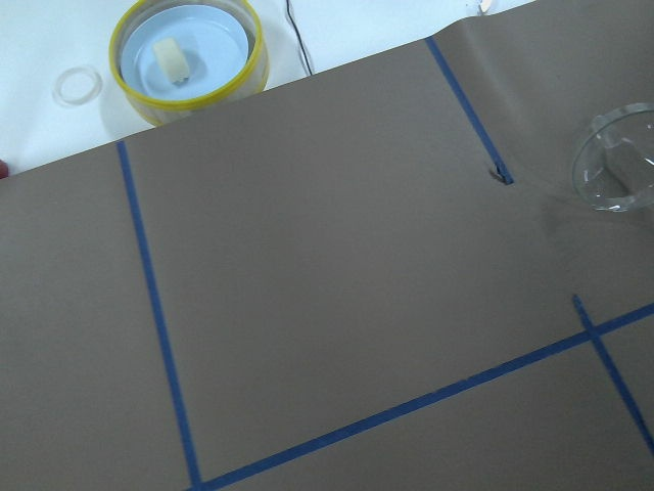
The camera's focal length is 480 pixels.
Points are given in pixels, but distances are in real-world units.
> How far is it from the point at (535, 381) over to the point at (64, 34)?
72.3 centimeters
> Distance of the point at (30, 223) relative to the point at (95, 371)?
19.1 centimeters
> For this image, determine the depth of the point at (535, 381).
45.4 centimeters
